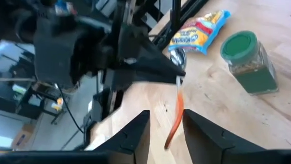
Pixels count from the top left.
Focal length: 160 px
**Question:** Who is nearer to the camera, the spot at (213, 121) or the spot at (95, 86)? Tell me briefly.
**Answer:** The spot at (213, 121) is the nearer one.

**Question:** Between the spot at (43, 95) and the spot at (35, 51), which is at greater depth? Tell me briefly.
**Answer:** I'd go with the spot at (43, 95).

**Question:** What distance separates the spot at (257, 78) from the camera? In centimeters, please. Tell me briefly.
**Answer:** The spot at (257, 78) sits about 21.9 cm away.

**Question:** how far away is the spot at (21, 139) from the camera in this shot
In centimeters, please. Tell me briefly.
**Answer:** The spot at (21, 139) sits about 438.1 cm away.

**Question:** Next, the distance between the spot at (213, 121) and the spot at (35, 51). In centimeters, please. Tell me briefly.
**Answer:** roughly 28.2 cm

